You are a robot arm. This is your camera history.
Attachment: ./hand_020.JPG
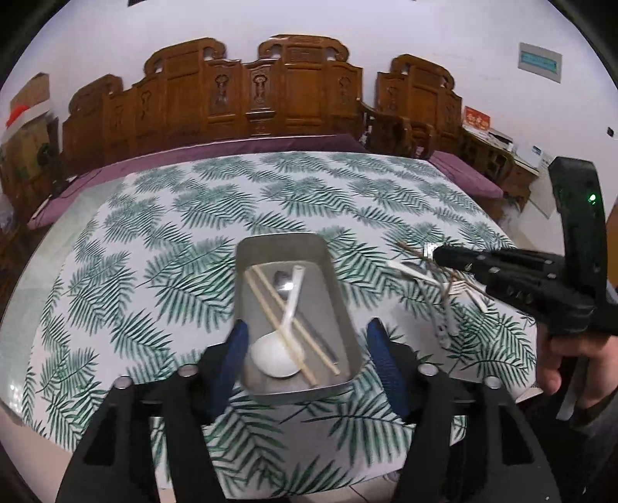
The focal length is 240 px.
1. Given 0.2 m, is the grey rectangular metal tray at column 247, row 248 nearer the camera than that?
No
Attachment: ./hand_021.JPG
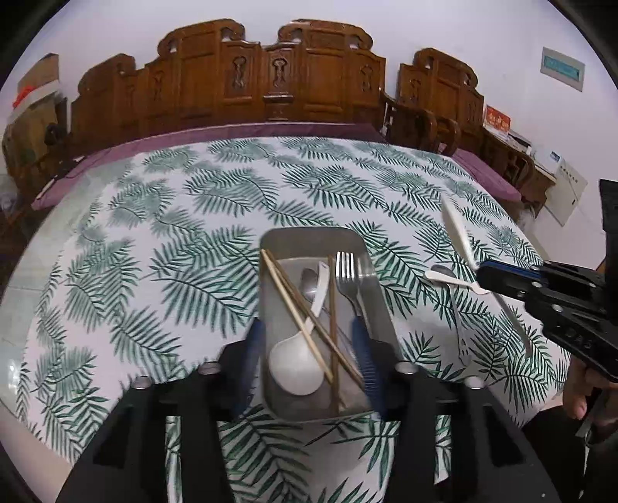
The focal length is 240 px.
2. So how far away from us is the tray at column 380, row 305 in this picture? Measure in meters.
0.253 m
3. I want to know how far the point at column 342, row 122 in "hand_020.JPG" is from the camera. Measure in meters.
1.223 m
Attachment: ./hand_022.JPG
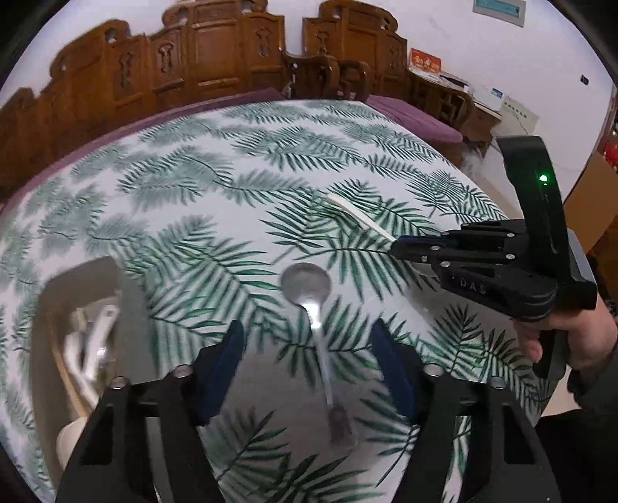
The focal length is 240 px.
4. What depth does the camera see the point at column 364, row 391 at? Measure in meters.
0.156 m
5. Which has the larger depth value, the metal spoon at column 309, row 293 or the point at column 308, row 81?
The point at column 308, row 81
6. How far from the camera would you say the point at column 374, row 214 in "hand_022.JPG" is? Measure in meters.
0.273 m
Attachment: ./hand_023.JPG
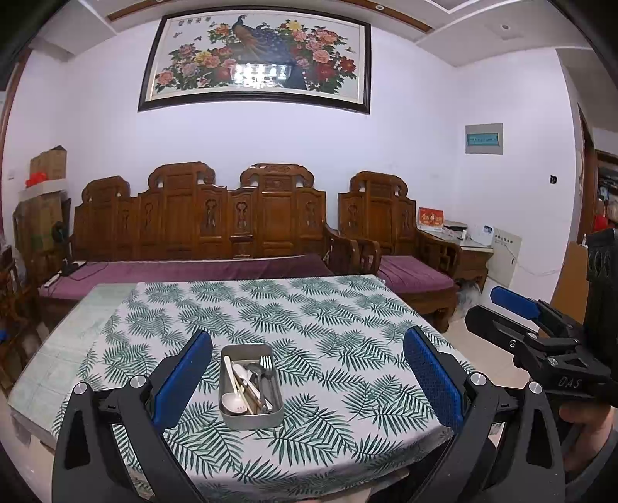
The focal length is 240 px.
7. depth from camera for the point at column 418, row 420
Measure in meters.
0.388 m
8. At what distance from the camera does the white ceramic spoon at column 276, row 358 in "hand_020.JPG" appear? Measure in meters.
0.239 m
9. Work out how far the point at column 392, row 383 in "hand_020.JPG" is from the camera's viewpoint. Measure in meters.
0.085 m
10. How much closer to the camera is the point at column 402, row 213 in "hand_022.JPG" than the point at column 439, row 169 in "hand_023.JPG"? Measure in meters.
1.595 m
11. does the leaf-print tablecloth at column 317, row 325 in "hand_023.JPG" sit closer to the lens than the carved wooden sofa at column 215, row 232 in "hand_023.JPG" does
Yes
